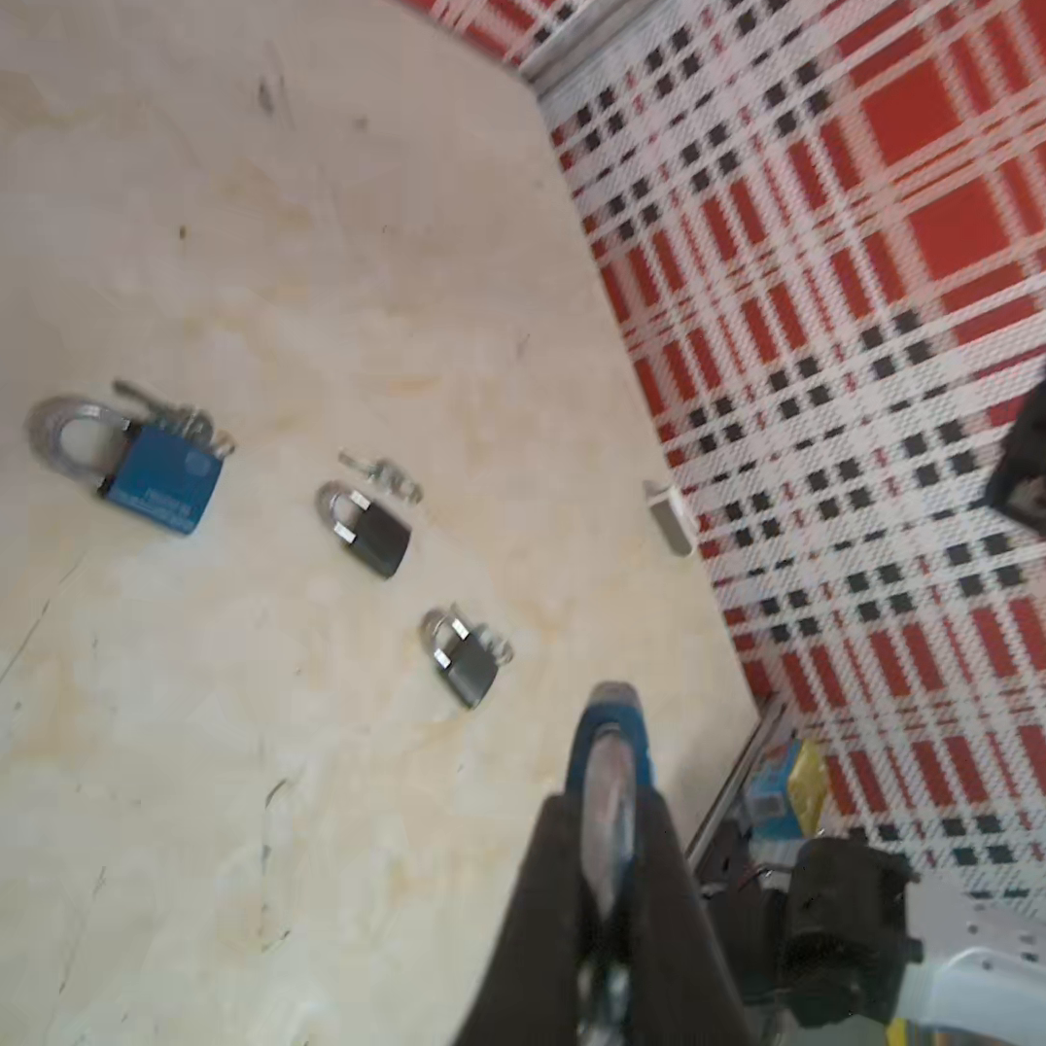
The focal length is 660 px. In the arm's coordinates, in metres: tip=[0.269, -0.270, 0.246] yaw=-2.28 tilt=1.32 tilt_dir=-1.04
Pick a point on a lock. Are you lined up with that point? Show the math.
Lock: at (365, 524)
Where the gripper would land, going straight down: (7, 955)
Error right in the image ≈ 0.073 m
Error up in the image ≈ 0.182 m
Image right, in the arm's axes = (cos(yaw), sin(yaw)) = (cos(-2.28), sin(-2.28)) = (-0.651, -0.759)
Image up, in the arm's axes = (-sin(yaw), cos(yaw)) = (0.759, -0.651)
Move = error right · image right + error up · image up = 0.073 · (-0.651, -0.759) + 0.182 · (0.759, -0.651) = (0.091, -0.174) m
New position = tip + move = (0.269, -0.270) + (0.091, -0.174) = (0.360, -0.444) m
Distance to move = √(0.091² + (-0.174)²) = 0.196 m
Lined up (within 0.02 m)? 0.196 ≥ 0.02, so no
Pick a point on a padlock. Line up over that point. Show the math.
Padlock: at (468, 649)
Where the gripper would land, going straight down: (7, 955)
Error right in the image ≈ 0.155 m
Error up in the image ≈ 0.145 m
Image right, in the arm's axes = (cos(yaw), sin(yaw)) = (cos(-2.28), sin(-2.28)) = (-0.651, -0.759)
Image up, in the arm's axes = (-sin(yaw), cos(yaw)) = (0.759, -0.651)
Move = error right · image right + error up · image up = 0.155 · (-0.651, -0.759) + 0.145 · (0.759, -0.651) = (0.009, -0.212) m
New position = tip + move = (0.269, -0.270) + (0.009, -0.212) = (0.278, -0.482) m
Distance to move = √(0.009² + (-0.212)²) = 0.212 m
Lined up before moving (within 0.02 m)? 0.212 ≥ 0.02, so no
